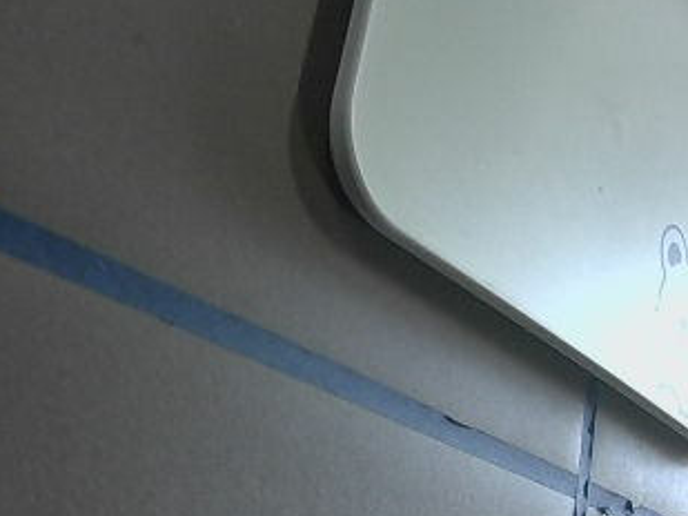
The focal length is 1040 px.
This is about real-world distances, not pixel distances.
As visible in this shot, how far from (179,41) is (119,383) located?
0.313 ft

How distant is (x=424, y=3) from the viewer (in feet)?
1.235

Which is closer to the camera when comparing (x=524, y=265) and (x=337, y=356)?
(x=337, y=356)

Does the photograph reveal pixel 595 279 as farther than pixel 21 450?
Yes

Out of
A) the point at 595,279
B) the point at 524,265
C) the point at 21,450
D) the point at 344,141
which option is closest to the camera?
the point at 21,450

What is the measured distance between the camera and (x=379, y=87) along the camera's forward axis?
350 mm

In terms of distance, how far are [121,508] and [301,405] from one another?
0.229 feet

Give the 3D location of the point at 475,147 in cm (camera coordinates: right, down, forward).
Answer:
(5.0, -4.2, 39.4)

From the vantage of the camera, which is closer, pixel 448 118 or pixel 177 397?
pixel 177 397

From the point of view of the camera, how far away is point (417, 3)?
1.227ft

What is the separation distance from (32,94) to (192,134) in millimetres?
50

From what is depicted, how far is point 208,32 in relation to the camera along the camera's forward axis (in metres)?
0.294

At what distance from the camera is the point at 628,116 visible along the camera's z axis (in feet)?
1.663

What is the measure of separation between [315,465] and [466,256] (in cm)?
11.0

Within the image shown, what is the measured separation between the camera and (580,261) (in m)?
0.451

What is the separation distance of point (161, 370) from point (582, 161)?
0.257m

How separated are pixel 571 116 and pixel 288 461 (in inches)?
9.11

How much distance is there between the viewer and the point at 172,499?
0.267m

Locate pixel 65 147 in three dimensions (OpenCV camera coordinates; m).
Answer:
(-0.067, -0.027, 0.254)

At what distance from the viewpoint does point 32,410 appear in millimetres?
239

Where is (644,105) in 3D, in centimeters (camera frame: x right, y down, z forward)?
(15.2, -7.7, 52.3)

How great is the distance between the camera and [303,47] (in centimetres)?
32.5

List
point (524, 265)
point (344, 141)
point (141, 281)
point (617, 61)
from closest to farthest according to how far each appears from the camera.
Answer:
point (141, 281), point (344, 141), point (524, 265), point (617, 61)
